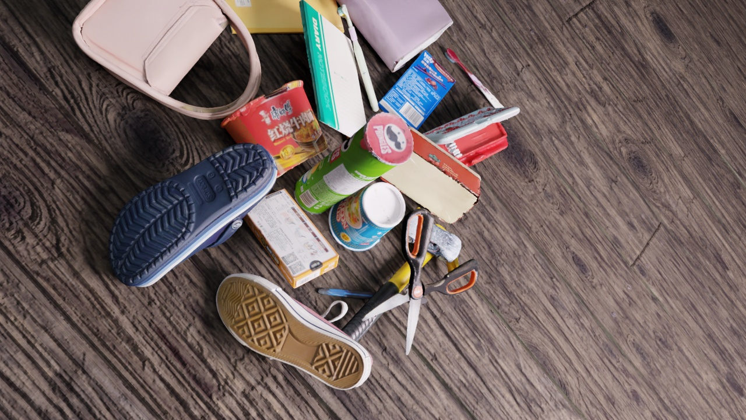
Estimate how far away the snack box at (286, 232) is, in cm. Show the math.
Edges: (262, 199), (319, 276)
True size across the view ≈ 13.9 cm
Apparent size = sqrt((319 - 262)^2 + (276 - 199)^2) = 96 px
Focal length ≈ 530 px
Depth = focal length * true size / apparent size = 530 * 13.9 / 96 = 76.7 cm
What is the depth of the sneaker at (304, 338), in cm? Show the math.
Edges: (218, 286), (362, 384)
True size across the view ≈ 24.1 cm
Apparent size = sqrt((362 - 218)^2 + (384 - 286)^2) = 174 px
Depth = focal length * true size / apparent size = 530 * 24.1 / 174 = 73.4 cm
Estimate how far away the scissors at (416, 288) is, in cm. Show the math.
Edges: (477, 269), (405, 346)
True size across the view ≈ 16.1 cm
Apparent size = sqrt((477 - 405)^2 + (346 - 269)^2) = 105 px
Depth = focal length * true size / apparent size = 530 * 16.1 / 105 = 81.3 cm
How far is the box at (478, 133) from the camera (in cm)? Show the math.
Edges: (438, 145), (520, 110)
True size across the view ≈ 16.2 cm
Apparent size = sqrt((520 - 438)^2 + (145 - 110)^2) = 89 px
Depth = focal length * true size / apparent size = 530 * 16.2 / 89 = 96.5 cm
